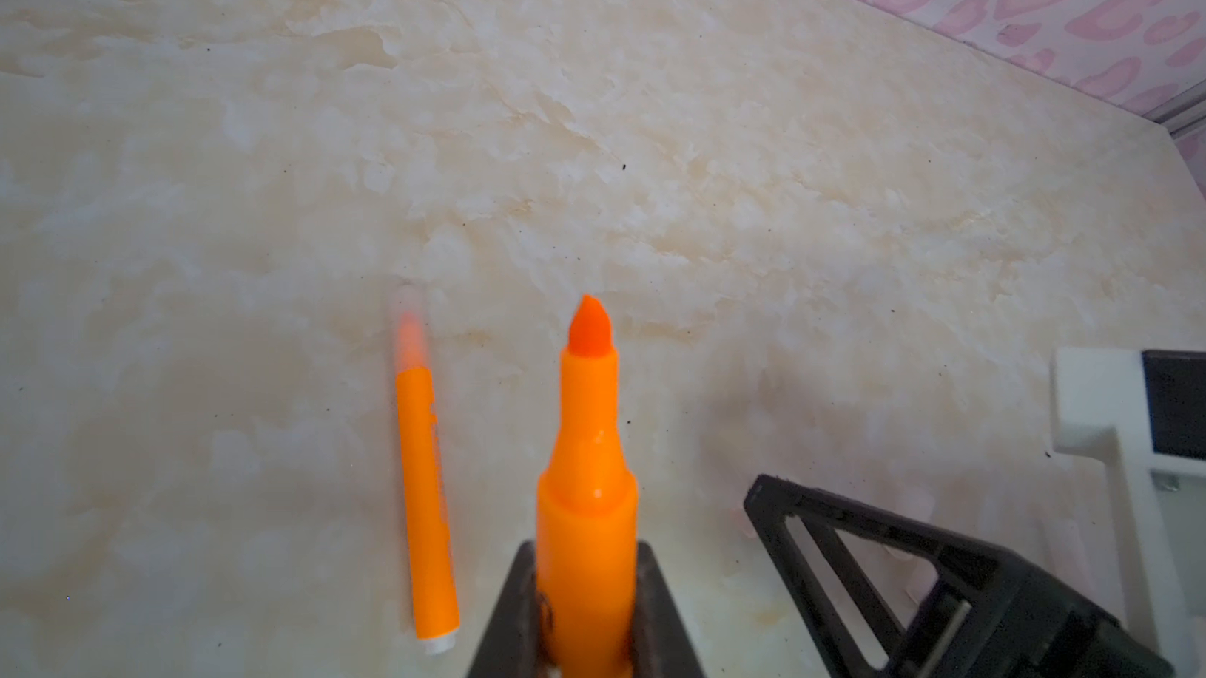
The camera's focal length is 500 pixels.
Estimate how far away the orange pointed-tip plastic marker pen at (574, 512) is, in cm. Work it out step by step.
Physical span ~ 1.4 cm
Opposite edges: (537, 512), (636, 514)
Apparent span = sqrt((636 - 537)**2 + (514 - 512)**2) = 99 px
Distance from the camera = focal length * physical span / apparent span = 500 * 1.4 / 99 = 7.1 cm
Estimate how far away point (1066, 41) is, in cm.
54.0
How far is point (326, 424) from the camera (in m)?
0.204
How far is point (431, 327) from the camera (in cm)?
23.2
